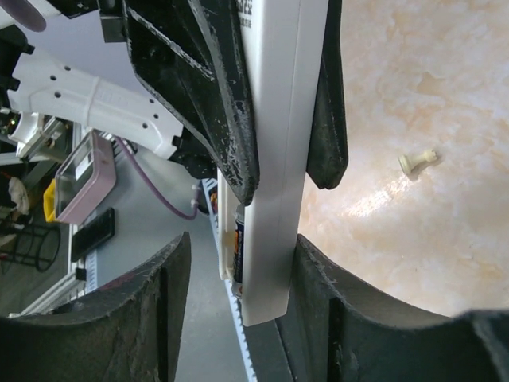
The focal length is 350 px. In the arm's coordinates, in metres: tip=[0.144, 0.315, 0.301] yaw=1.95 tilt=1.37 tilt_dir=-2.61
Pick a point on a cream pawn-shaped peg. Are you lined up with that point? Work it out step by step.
Cream pawn-shaped peg: at (409, 161)
Spot straight below the gripper: (239, 240)
Offset right in the image ≈ 0.036 m
Offset up in the image ≈ 0.160 m
Image right, in the arm's axes = (cos(yaw), sin(yaw)) = (cos(1.95), sin(1.95)) = (-0.370, 0.929)
Image up, in the arm's axes = (-sin(yaw), cos(yaw)) = (-0.929, -0.370)
Move = offset right · image right + offset up · image up = 0.036 · (-0.370, 0.929) + 0.160 · (-0.929, -0.370) = (-0.162, -0.026) m
Target = tip + move = (0.144, 0.315) + (-0.162, -0.026) = (-0.018, 0.289) m
Length of the move = √((-0.162)² + (-0.026)²) = 0.164 m
Lined up (within 0.02 m)? 0.164 ≥ 0.02, so no
